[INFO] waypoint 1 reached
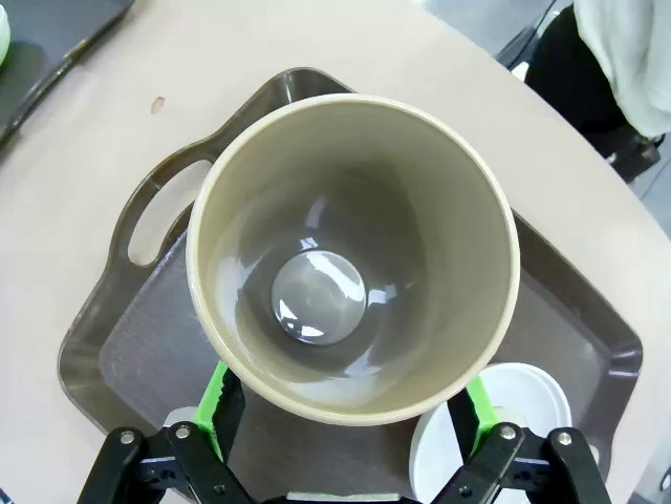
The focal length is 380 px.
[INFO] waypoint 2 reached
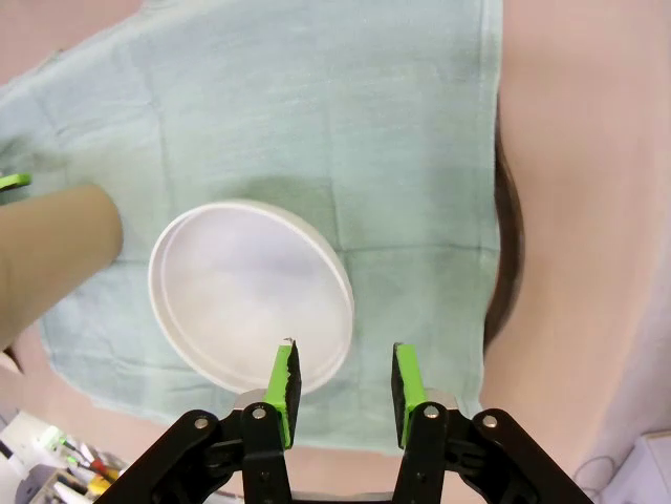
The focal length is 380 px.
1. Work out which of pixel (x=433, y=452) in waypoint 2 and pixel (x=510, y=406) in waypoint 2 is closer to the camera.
pixel (x=433, y=452) in waypoint 2
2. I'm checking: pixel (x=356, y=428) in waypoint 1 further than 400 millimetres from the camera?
no
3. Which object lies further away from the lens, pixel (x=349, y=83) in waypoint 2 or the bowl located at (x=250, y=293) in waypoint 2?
the bowl located at (x=250, y=293) in waypoint 2
